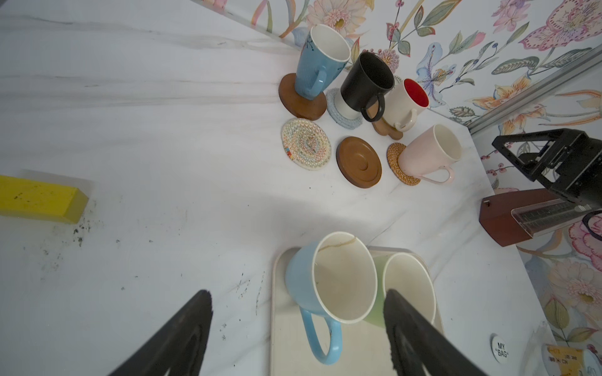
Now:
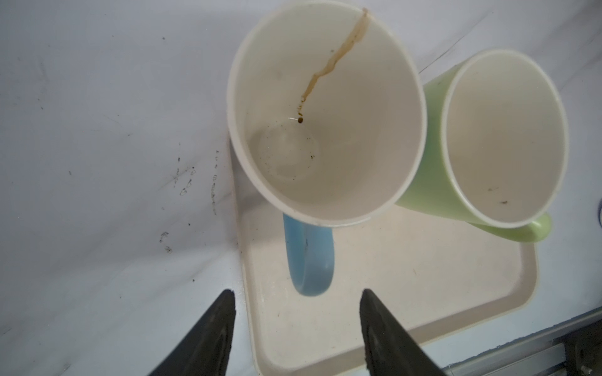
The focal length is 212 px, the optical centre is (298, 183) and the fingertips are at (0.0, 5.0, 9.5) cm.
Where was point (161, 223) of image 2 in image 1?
[224, 317]
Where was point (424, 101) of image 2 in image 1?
[376, 272]
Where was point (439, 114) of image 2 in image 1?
[381, 276]
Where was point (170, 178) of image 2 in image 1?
[235, 286]
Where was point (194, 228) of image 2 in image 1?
[242, 324]
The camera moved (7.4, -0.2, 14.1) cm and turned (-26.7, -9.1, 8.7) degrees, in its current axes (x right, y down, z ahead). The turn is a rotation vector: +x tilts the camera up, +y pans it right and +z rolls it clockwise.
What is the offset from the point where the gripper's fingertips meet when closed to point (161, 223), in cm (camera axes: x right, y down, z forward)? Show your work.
Match in image 1: (224, 317)
Lens distortion: small
Corrected for the turn = (224, 317) rotated by (26.7, 9.1, -8.7) degrees = (279, 207)
Parallax in x = 279 - 161 = 118 px
Pixels from centre = 279 - 298 = -19 px
Depth = (focal length * move right - pixels from centre * move ahead) / parallax = (212 * 7.4 - (-19) * 14.1) / 118 = (1568.8 - (-267.9)) / 118 = 1836.7 / 118 = 15.6 cm
Right of the camera = (x - centre x) * depth / focal length = (161 - 298) * 15.6 / 212 = -10.1 cm
Down from the camera = (y - centre y) * depth / focal length = (223 - 183) * 15.6 / 212 = 2.9 cm
From the fingertips = (right, down, depth) - fingertips = (-10.1, 2.9, 15.6) - (0.0, 5.0, 9.5) = (-10.1, -2.1, 6.1) cm
Is that point where the fingertips would close? no
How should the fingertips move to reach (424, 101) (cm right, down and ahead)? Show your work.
Match in image 1: (376, 272)
Lens distortion: small, but non-square pixels can throw off triangulation
Depth ~ 9.1 cm
Right of the camera ~ 5.5 cm
Down from the camera ~ -3.3 cm
From the fingertips = (right, down, depth) - fingertips = (5.5, -3.3, 9.1) - (0.0, 5.0, 9.5) = (5.5, -8.3, -0.4) cm
Is that point where the fingertips would close? no
